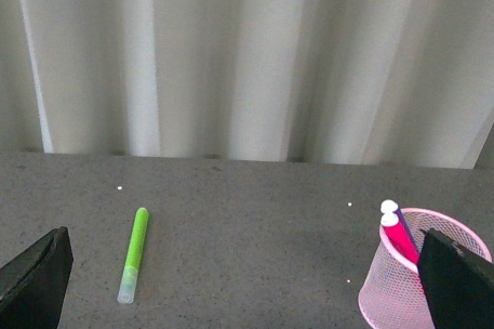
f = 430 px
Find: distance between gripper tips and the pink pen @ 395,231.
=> 0.322 m
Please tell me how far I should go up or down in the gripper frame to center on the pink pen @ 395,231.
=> down 0.176 m
